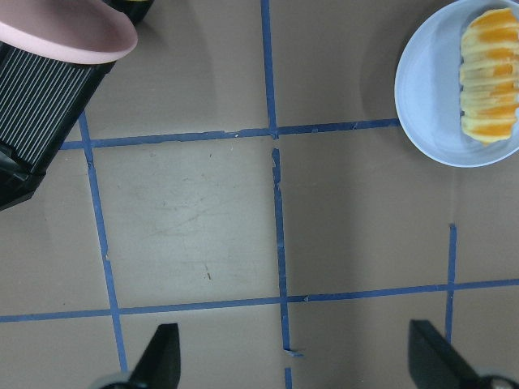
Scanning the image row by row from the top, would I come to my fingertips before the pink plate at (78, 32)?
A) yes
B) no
B

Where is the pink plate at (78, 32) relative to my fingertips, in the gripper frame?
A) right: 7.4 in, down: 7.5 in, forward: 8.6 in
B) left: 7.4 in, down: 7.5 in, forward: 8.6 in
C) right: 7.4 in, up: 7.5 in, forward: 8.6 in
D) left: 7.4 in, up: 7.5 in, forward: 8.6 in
D

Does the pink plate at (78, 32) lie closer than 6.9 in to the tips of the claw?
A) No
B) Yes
A

